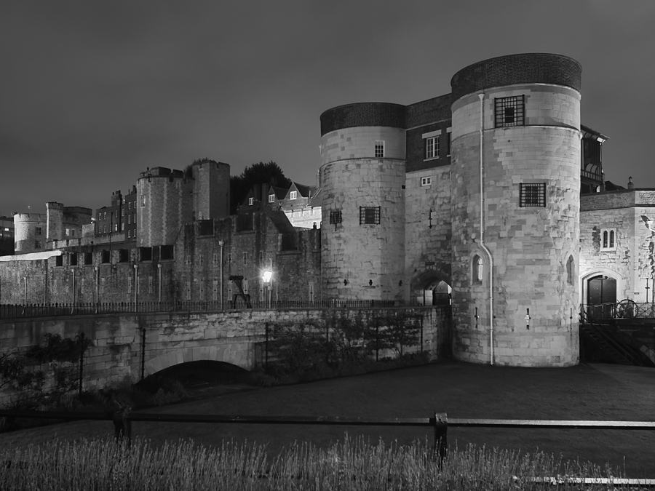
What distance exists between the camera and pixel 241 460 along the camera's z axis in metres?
5.42

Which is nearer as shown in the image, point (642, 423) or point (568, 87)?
point (642, 423)

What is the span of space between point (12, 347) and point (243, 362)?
7811mm

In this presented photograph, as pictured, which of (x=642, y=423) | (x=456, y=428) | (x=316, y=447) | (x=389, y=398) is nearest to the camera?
(x=642, y=423)

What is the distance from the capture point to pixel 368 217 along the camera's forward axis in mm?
29716

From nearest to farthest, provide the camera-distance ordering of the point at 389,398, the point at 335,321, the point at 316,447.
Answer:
the point at 316,447
the point at 389,398
the point at 335,321

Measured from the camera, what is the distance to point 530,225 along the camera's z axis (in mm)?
23143

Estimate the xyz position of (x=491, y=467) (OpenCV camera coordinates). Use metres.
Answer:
(1.49, 2.02, 5.33)

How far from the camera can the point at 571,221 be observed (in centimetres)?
2379

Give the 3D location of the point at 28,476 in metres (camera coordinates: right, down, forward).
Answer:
(-2.48, 1.91, 4.69)

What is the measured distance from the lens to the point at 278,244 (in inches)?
1345

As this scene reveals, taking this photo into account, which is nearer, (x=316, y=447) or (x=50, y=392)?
(x=316, y=447)

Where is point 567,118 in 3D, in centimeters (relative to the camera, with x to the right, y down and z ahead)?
(968, -512, 2388)

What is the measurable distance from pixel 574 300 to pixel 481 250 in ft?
13.6

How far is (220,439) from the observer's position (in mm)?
12278

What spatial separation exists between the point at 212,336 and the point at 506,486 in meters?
14.6

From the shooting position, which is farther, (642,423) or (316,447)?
(316,447)

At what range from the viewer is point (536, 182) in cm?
2334

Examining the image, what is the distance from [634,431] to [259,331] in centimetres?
1139

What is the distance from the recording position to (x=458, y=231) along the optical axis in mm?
25196

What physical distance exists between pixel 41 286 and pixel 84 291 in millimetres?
6990

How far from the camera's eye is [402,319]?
2419cm

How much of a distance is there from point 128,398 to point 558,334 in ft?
53.5
